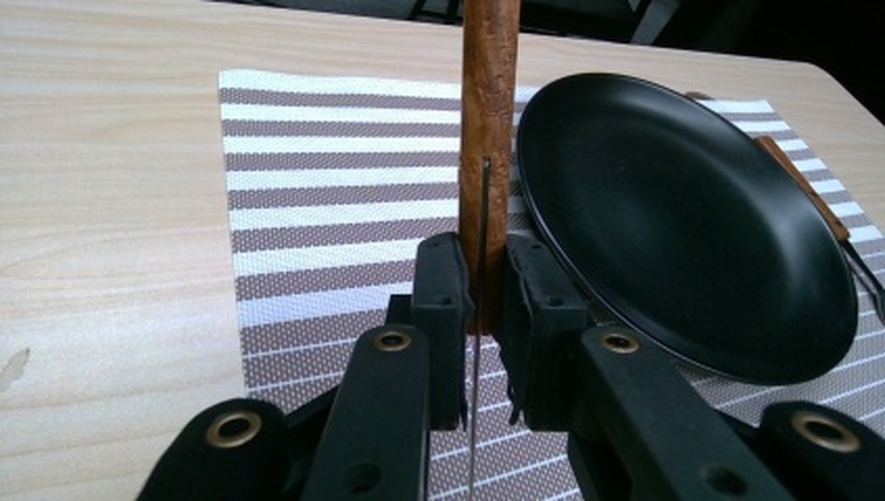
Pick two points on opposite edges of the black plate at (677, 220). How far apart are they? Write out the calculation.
Real size ≈ 20.5 cm
Edge pixels: (533, 99), (843, 357)
Size in pixels = √((843 - 533)² + (357 - 99)²) = 403 px
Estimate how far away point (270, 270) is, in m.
0.190
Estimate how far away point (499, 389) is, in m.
0.190
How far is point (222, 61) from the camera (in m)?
0.248
